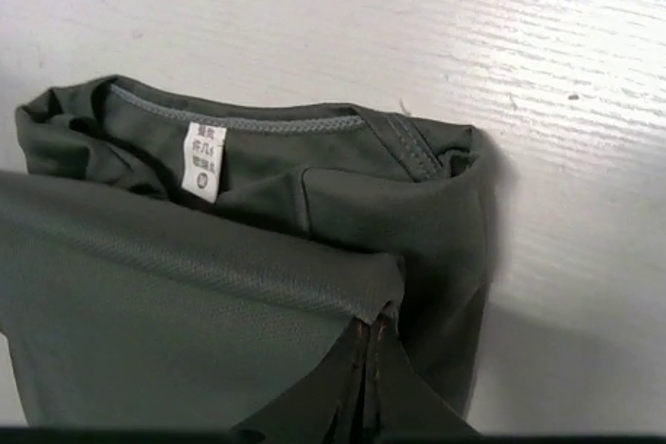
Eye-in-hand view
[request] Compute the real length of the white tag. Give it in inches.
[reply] 1.2
